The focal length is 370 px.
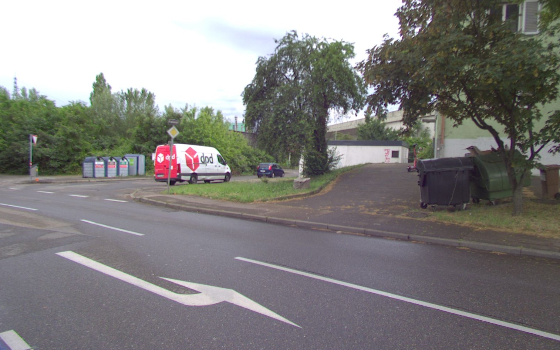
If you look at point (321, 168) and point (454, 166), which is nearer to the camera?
point (454, 166)

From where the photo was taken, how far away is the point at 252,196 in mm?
13623

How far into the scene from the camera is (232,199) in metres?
13.7

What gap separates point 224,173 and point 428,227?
20526 mm

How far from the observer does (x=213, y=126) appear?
41.1 metres

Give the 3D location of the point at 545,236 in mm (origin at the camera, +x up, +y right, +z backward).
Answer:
(-1167, 5217, -7215)

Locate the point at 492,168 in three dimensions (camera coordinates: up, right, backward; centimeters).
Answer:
(17, 561, -964)

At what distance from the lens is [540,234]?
7504 millimetres

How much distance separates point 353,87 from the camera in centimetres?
1638

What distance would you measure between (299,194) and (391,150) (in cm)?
2060

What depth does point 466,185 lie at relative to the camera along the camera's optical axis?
9787mm

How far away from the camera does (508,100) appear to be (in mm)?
9553

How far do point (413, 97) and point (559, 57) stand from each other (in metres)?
2.76

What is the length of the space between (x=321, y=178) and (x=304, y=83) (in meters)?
4.41

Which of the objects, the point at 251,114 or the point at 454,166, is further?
the point at 251,114

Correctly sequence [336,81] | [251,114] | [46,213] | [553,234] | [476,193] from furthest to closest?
[251,114] > [336,81] > [46,213] > [476,193] > [553,234]

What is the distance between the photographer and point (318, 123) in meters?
20.2

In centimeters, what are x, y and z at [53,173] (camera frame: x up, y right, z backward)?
(19, -2185, -3590)

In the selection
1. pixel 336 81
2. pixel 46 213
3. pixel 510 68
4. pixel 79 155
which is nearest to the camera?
pixel 510 68

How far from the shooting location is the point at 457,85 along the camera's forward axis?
992 cm

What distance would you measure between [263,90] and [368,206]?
932 cm

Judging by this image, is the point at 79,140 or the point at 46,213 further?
the point at 79,140

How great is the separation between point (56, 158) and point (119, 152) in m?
5.51
